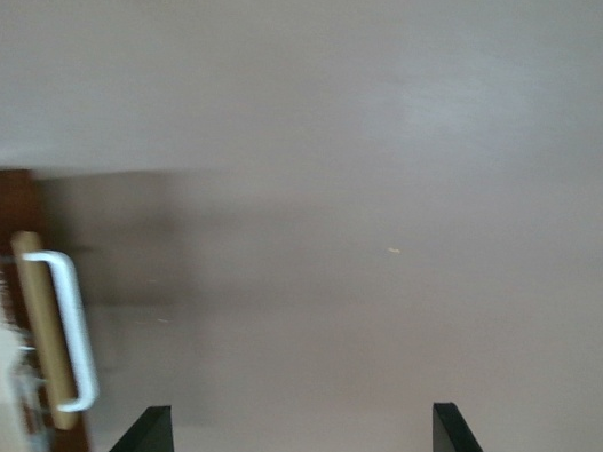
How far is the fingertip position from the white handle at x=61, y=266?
From the end effector fingertips to the white handle it is 378 millimeters.
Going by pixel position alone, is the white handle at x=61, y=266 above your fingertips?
Yes.
